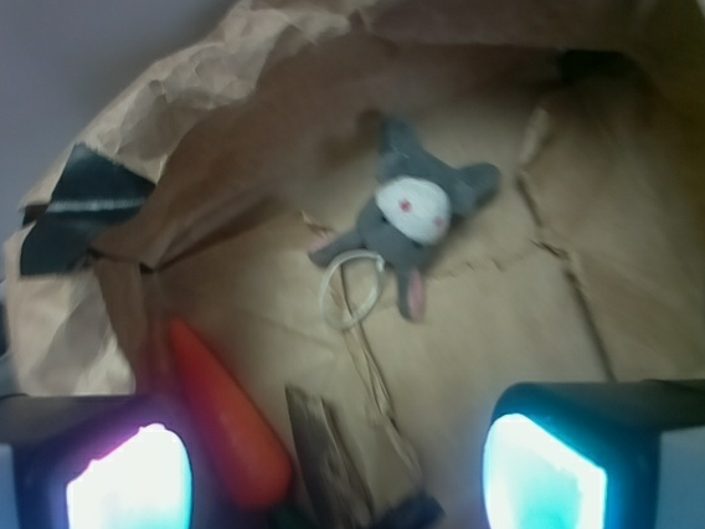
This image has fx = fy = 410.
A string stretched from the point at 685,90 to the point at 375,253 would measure one hundred forty-five millimetres.
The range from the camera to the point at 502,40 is one hundred sixty-three millimetres.
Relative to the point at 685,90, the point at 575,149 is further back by thirty-eight millimetres.
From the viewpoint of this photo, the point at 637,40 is one hundred fifty-four millimetres away.
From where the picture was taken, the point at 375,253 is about one hundred eighty-four millimetres away.
